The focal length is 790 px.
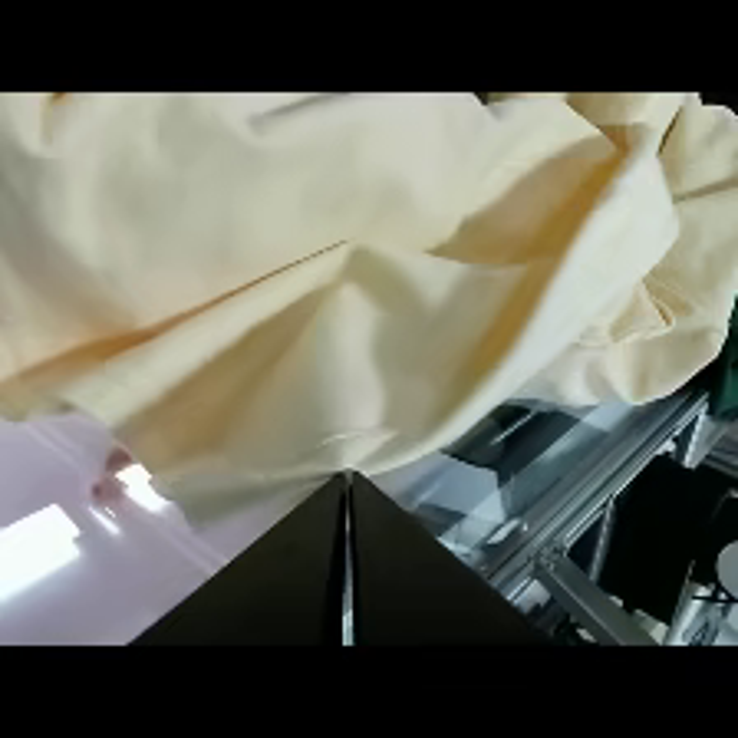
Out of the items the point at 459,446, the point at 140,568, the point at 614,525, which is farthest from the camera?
the point at 614,525

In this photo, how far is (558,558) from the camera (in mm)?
601

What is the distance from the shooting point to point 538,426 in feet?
1.840

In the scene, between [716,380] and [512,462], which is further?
[716,380]

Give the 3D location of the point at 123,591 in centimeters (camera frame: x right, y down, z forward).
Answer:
(-8.9, 8.5, 31.9)

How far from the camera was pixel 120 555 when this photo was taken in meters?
0.311

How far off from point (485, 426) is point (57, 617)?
302mm

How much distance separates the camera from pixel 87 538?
0.968 ft

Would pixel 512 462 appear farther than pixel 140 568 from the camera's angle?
Yes

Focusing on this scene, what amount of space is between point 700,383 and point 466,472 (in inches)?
17.39

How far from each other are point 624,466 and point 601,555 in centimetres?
8.7

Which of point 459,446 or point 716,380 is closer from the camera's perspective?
point 459,446

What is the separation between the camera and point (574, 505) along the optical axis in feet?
2.121

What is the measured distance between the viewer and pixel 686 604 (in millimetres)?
694

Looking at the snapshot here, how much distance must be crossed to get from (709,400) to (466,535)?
459 mm

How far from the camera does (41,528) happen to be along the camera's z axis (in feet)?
0.908

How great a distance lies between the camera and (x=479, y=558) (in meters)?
0.557

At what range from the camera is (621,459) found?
2.295 ft

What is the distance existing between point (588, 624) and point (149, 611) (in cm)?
34.0

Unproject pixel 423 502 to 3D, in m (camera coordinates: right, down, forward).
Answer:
(0.048, 0.072, 0.475)

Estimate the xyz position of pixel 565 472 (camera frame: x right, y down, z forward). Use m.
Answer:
(0.175, 0.072, 0.627)

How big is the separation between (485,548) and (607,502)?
173mm

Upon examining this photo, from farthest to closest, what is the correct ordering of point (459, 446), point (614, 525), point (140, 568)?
point (614, 525)
point (459, 446)
point (140, 568)
